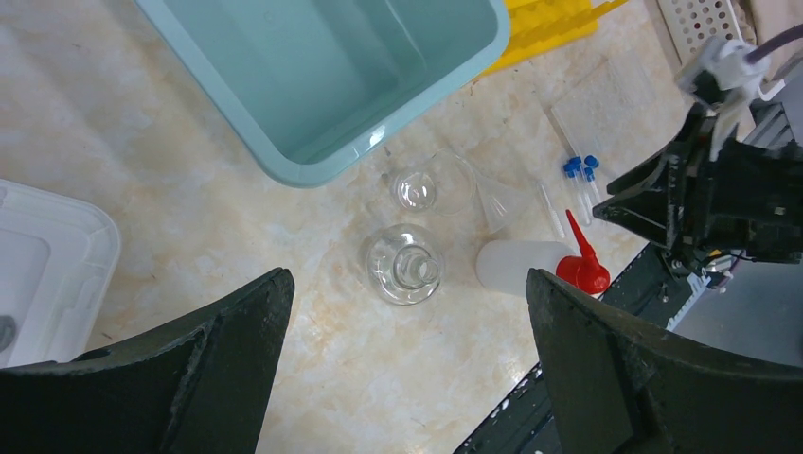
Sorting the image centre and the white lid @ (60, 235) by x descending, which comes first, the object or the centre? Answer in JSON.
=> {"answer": "the centre"}
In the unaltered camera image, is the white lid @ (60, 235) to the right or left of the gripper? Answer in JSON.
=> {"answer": "left"}
